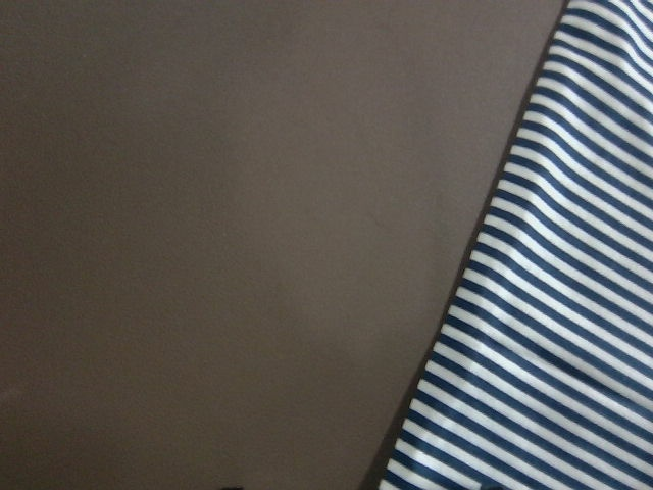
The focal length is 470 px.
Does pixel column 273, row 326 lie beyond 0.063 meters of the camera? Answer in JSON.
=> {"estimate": true}
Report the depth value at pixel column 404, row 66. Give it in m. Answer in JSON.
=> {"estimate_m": 0.158}
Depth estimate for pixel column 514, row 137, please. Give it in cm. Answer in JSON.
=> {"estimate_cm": 16.0}
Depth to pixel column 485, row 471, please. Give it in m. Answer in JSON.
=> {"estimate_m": 0.148}
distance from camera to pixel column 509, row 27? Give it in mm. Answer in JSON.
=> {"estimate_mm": 162}
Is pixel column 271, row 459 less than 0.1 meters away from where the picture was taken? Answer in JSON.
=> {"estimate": false}
